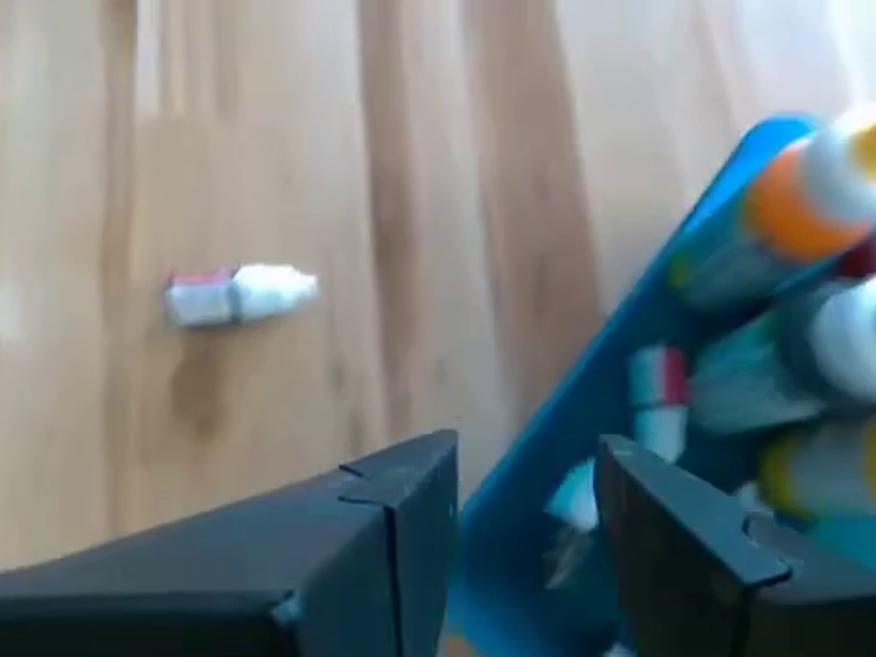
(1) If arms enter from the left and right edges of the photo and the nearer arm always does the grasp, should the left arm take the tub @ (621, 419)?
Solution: no
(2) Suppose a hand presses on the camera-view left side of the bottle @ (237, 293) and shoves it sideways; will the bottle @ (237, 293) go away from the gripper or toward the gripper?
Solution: toward the gripper
